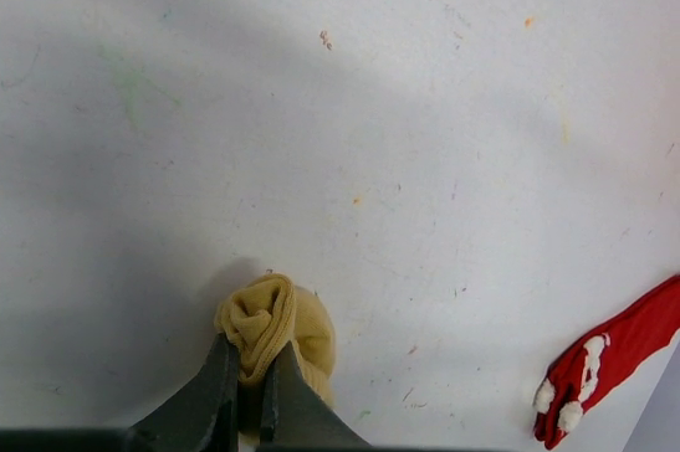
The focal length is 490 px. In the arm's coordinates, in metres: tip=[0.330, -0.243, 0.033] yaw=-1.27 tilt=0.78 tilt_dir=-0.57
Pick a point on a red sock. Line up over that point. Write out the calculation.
Red sock: at (601, 360)
Where the gripper would land: (223, 320)
Error right in the image ≈ 0.319 m
Error up in the image ≈ -0.121 m
Image right, in the arm's axes = (cos(yaw), sin(yaw)) = (cos(-1.27), sin(-1.27)) = (0.296, -0.955)
Image up, in the arm's axes = (-sin(yaw), cos(yaw)) = (0.955, 0.296)
Move = error right * image right + error up * image up = 0.319 * (0.296, -0.955) + (-0.121) * (0.955, 0.296) = (-0.021, -0.340) m
Goal = tip + move = (0.330, -0.243) + (-0.021, -0.340) = (0.309, -0.583) m
Length of the move = sqrt((-0.021)^2 + (-0.340)^2) = 0.341 m
Lined up before the move (within 0.02 m)? 0.341 >= 0.02, so no
